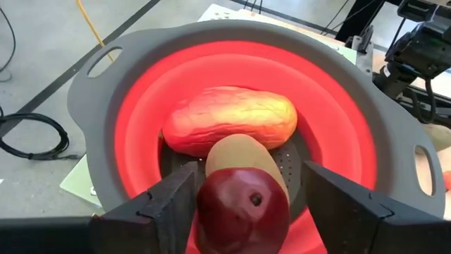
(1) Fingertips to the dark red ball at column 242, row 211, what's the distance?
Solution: 2.4 centimetres
